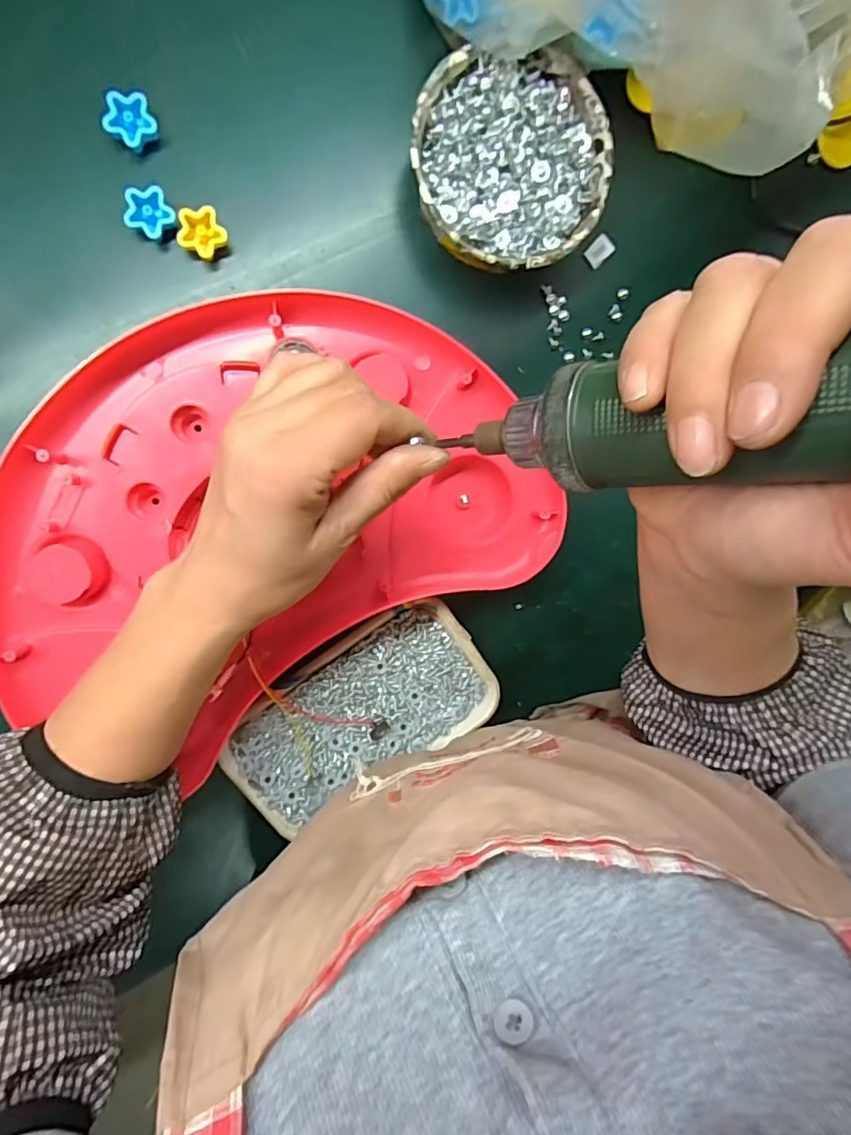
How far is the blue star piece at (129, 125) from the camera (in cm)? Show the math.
Endpoints: (133, 91), (134, 153)
True size ≈ 3.5 cm
Size in the image = √((134 - 133)² + (153 - 91)²) = 62 px
Focal length ≈ 550 px
Depth = focal length · true size / size in the image = 550 · 3.5 / 62 = 31.0 cm
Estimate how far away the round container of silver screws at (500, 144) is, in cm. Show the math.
Endpoints: (510, 59), (508, 272)
True size ≈ 12.7 cm
Size in the image = √((510 - 508)² + (272 - 59)²) = 213 px
Depth = focal length · true size / size in the image = 550 · 12.7 / 213 = 32.8 cm
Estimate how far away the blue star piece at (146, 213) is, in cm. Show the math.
Endpoints: (154, 185), (154, 242)
True size ≈ 3.2 cm
Size in the image = 242 - 185 = 57 px
Depth = focal length · true size / size in the image = 550 · 3.2 / 57 = 30.9 cm
